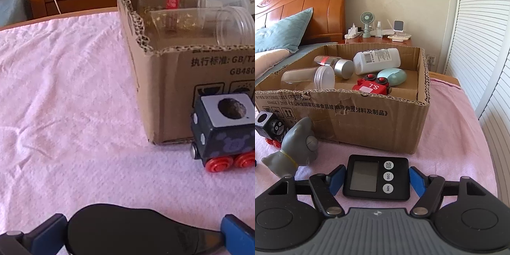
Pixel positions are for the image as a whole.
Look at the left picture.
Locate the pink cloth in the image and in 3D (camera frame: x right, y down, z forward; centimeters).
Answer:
(31, 127), at (-7.9, -0.1, 21.4)

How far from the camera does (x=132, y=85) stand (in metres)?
0.25

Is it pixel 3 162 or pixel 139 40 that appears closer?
pixel 139 40

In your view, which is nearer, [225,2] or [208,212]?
[208,212]

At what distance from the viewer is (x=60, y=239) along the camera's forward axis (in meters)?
0.13

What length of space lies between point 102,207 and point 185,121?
7.9 centimetres

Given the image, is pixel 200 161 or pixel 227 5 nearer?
pixel 200 161

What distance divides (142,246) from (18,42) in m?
0.31

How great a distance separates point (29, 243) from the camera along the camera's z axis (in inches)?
3.90

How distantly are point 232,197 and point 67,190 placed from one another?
108 mm

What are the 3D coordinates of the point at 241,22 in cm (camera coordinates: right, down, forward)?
(9.3, -8.9, 20.1)

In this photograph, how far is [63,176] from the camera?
7.05 inches

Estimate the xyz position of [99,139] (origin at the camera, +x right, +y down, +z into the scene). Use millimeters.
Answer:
(-21, 8, 203)

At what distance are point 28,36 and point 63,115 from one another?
18.2 cm

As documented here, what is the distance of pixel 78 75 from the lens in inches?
10.35

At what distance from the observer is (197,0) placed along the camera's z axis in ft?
0.87

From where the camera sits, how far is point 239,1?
270mm

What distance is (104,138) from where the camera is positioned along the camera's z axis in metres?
0.20
